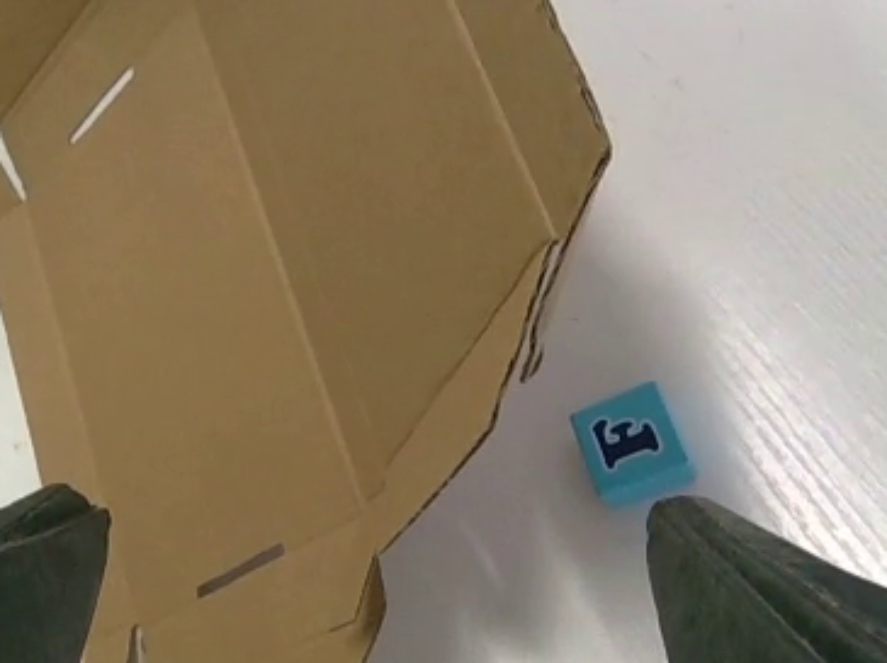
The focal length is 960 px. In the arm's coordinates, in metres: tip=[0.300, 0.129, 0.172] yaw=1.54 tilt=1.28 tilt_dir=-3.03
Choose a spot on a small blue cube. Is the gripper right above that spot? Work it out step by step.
Small blue cube: at (633, 455)
Where the gripper would land: (611, 640)
Error right in the picture ≈ 0.014 m
Error up in the picture ≈ 0.051 m
Picture right, in the arm's axes = (cos(yaw), sin(yaw)) = (cos(1.54), sin(1.54)) = (0.031, 1.000)
Picture up, in the arm's axes = (-sin(yaw), cos(yaw)) = (-1.000, 0.031)
Move = error right × picture right + error up × picture up = 0.014 × (0.031, 1.000) + 0.051 × (-1.000, 0.031) = (-0.051, 0.016) m
Goal = tip + move = (0.300, 0.129) + (-0.051, 0.016) = (0.249, 0.145) m
Distance to move = √((-0.051)² + 0.016²) = 0.053 m
Lined up (within 0.02 m)? 0.053 ≥ 0.02, so no
